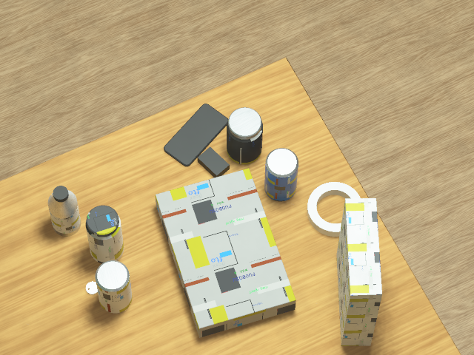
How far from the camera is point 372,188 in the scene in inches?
169.65

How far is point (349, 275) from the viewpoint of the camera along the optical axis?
312.4 centimetres

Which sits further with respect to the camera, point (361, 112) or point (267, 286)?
point (361, 112)

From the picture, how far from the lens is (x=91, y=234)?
10.840ft

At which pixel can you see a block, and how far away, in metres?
(213,163), 3.495 metres

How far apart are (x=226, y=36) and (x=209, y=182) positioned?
1.12m

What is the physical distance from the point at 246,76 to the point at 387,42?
974mm

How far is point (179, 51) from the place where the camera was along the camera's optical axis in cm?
447.8

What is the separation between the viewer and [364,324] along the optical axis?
3.24 m

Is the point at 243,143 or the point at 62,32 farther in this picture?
the point at 62,32

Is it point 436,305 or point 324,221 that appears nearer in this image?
point 324,221

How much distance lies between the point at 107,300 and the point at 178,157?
1.214 feet

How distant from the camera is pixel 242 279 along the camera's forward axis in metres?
3.35

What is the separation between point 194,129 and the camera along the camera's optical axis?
354.3 cm

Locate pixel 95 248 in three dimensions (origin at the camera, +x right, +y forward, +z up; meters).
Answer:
(-0.280, 3.351, -0.139)

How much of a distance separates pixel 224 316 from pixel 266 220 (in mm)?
223

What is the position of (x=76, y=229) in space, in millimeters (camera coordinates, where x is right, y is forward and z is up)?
(-324, 3437, -106)

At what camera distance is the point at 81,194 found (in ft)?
11.44

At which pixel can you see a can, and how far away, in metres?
(281,174), 3.373 metres
